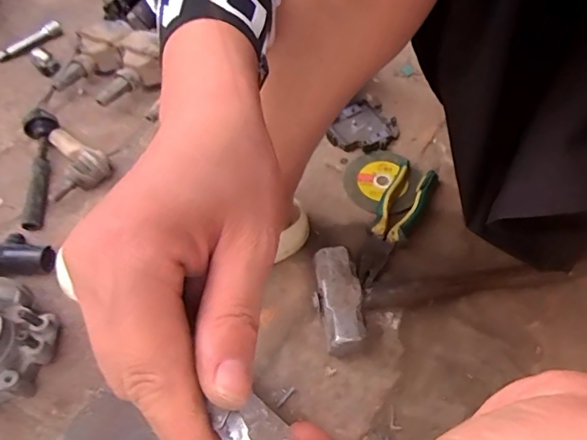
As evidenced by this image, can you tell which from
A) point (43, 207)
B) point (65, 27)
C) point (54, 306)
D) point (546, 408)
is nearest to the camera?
point (546, 408)

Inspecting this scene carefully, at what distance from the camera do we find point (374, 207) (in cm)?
60.2

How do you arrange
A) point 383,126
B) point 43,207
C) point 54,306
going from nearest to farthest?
point 54,306 → point 43,207 → point 383,126

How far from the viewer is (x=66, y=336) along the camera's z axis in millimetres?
503

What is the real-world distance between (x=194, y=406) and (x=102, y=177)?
1.783 ft

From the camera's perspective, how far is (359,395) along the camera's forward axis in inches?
17.80

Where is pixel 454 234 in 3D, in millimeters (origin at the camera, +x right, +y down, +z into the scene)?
(205, 18, 573)

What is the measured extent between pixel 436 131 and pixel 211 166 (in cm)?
56.2

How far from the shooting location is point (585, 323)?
475 mm

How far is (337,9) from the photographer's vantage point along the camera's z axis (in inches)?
11.40

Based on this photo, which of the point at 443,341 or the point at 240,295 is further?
the point at 443,341

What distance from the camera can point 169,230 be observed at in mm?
160

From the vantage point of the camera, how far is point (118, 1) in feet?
2.57

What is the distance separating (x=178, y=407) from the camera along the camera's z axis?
151mm

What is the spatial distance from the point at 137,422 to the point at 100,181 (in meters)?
0.35

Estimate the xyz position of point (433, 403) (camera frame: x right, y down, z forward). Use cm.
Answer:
(13.7, 17.8, 44.4)

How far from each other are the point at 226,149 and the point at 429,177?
1.528 ft

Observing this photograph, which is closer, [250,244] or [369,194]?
[250,244]

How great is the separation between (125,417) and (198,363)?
27.8cm

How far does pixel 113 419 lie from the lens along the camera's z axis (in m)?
0.39

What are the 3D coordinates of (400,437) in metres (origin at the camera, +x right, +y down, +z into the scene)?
(0.101, 0.202, 0.429)

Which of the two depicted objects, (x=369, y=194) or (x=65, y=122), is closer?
(x=369, y=194)

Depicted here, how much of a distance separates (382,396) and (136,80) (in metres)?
0.55
